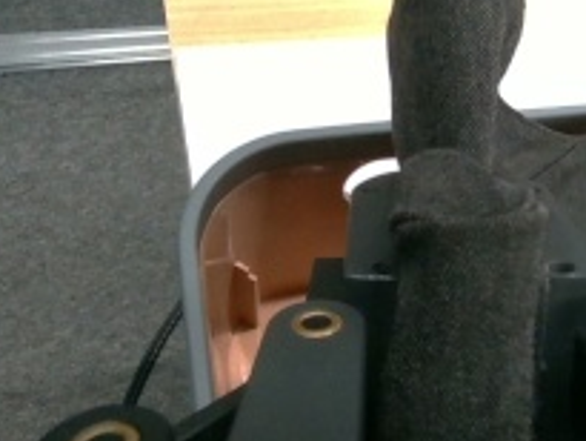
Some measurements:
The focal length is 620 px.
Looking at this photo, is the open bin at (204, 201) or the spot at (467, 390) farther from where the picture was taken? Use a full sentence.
Between the spot at (467, 390) and the open bin at (204, 201), the one that lies farther from the camera is the open bin at (204, 201).
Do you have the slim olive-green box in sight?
No.
